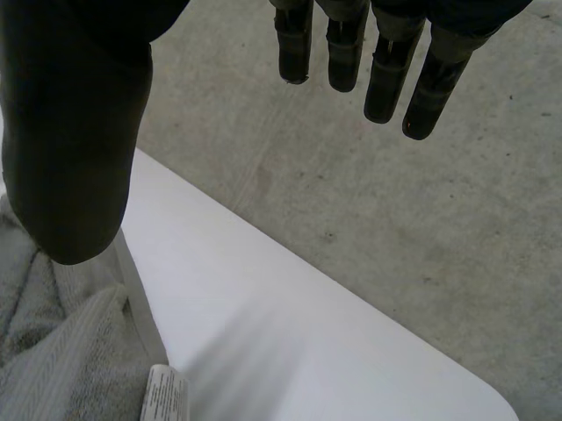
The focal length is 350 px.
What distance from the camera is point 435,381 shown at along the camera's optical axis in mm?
577

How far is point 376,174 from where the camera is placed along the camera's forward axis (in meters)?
0.649

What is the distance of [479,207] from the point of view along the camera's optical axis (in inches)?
23.60

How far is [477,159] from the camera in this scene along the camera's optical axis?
1.925ft

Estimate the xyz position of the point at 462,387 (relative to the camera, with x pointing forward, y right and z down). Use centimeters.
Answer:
(59.9, 32.3, 31.5)

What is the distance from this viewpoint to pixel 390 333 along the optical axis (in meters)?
0.635

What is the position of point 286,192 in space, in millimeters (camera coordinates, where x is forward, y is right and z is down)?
(716, 18, -31)

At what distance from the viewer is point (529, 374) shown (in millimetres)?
622

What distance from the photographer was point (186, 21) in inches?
28.54

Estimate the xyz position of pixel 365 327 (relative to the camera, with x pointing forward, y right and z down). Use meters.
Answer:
(0.622, 0.158, 0.216)

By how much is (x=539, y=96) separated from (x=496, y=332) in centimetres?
41.4

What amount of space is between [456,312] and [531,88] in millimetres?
406

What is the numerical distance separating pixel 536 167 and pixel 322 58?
410 millimetres

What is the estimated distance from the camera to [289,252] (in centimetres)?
72.5

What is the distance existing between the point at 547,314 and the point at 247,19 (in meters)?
0.773

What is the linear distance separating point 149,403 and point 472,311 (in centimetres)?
60.4

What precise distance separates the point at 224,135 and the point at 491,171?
51.1cm

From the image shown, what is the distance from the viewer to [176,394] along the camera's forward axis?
250 mm
